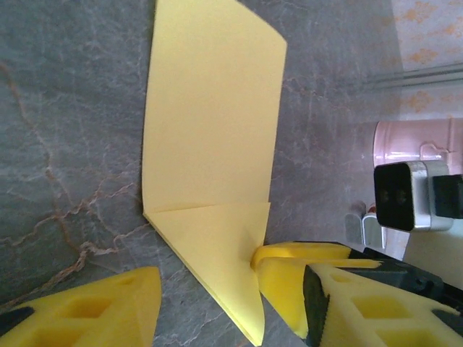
Query: Gripper aimed at the yellow sheet @ (218, 57), within 4 centimetres? Yes or no?
Result: No.
Query: Gripper aimed at the triangle @ (215, 238), within 5 centimetres? Yes or no?
Result: Yes.
Query: how far to the pink cup from the fingertips
Use centimeters. Answer in a sentence.
Result: Distance is 43.4 centimetres.
Query: Say the depth of the yellow sheet @ (218, 57). Use centimeters. Answer in a sentence.
Result: The camera is 14.4 centimetres from the yellow sheet @ (218, 57).
Query: Tell me how far into the scene the triangle @ (215, 238) sits, measured from the camera. Use centimeters. Tell me briefly.
Result: 15.0 centimetres from the camera.
